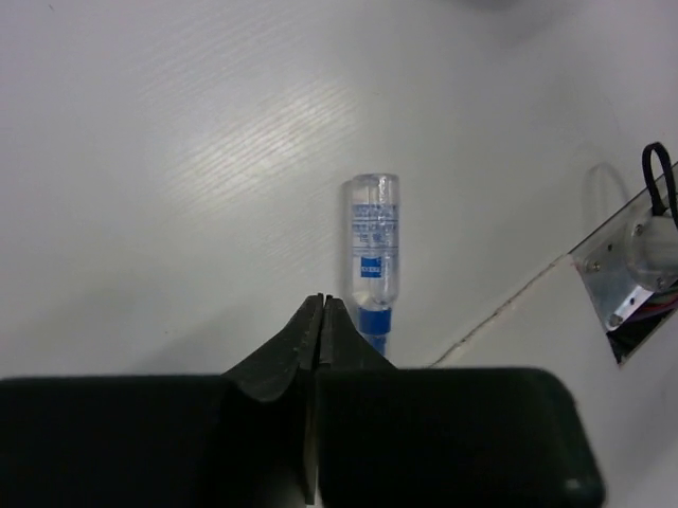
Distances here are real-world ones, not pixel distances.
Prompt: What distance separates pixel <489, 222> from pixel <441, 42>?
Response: ~14.3 cm

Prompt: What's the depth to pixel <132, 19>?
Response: ~23.8 cm

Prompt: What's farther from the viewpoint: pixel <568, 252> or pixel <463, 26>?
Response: pixel <568, 252>

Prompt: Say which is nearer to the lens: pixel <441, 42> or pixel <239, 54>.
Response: pixel <239, 54>

